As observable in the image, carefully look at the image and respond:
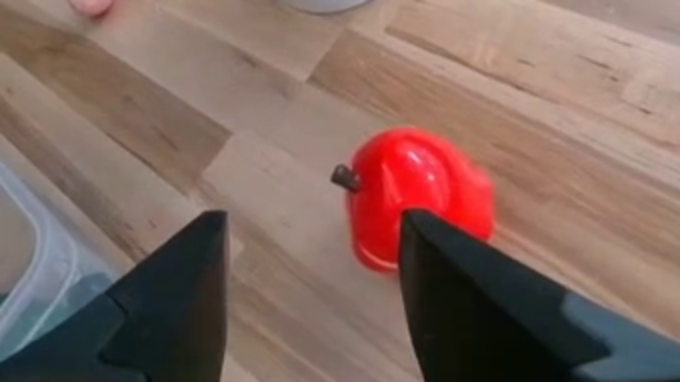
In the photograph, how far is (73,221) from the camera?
0.371m

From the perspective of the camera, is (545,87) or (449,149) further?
(545,87)

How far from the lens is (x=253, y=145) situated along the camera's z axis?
348 mm

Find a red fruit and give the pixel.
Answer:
(411, 197)

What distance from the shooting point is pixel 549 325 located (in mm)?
70

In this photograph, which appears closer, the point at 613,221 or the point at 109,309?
the point at 109,309

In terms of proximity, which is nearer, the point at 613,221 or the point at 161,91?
the point at 613,221

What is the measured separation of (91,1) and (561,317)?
0.422 m

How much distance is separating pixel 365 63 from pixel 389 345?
14.4 centimetres

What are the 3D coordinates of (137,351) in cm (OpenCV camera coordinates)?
(-1.9, 1.5, 6.1)

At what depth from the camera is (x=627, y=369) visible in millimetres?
62

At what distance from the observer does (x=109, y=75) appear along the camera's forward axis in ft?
1.337

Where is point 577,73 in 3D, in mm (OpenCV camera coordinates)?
(105, -54, 302)

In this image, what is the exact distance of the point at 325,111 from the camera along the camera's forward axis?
340 millimetres

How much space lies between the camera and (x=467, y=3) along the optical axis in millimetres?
335

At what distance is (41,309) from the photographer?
0.274 metres

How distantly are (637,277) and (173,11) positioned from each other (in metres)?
0.304

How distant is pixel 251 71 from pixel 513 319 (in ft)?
1.033
